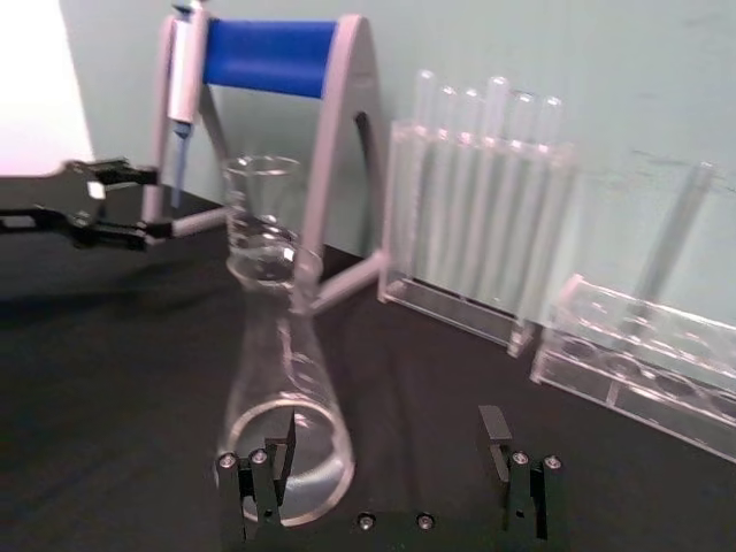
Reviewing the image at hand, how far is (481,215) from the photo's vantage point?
465mm

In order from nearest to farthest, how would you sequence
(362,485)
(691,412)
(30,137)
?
(362,485), (691,412), (30,137)

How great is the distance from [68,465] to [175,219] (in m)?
0.47

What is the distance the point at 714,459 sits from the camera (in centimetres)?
31.5

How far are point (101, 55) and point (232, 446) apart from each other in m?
0.86

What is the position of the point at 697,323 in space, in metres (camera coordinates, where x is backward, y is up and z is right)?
(-0.371, -0.039, 0.275)

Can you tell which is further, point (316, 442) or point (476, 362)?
point (476, 362)

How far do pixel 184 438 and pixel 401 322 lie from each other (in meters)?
0.23

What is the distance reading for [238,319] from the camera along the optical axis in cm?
44.5

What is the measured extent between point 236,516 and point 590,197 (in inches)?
15.20

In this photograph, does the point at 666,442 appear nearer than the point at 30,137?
Yes

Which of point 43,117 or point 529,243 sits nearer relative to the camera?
point 529,243

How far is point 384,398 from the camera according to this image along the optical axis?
359 mm

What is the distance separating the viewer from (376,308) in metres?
0.48

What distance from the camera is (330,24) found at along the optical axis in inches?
15.99

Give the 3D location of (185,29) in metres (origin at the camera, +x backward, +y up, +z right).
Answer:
(-0.481, 0.265, -0.192)

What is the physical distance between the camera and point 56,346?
0.39 metres

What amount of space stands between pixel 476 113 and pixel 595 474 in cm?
29.0

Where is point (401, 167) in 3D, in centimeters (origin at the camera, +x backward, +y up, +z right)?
(-43.8, 10.5, 3.5)

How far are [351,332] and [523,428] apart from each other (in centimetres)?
17.6

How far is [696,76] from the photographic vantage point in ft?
1.06

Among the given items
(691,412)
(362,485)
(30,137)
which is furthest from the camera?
(30,137)

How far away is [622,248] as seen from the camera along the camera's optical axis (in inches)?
15.53
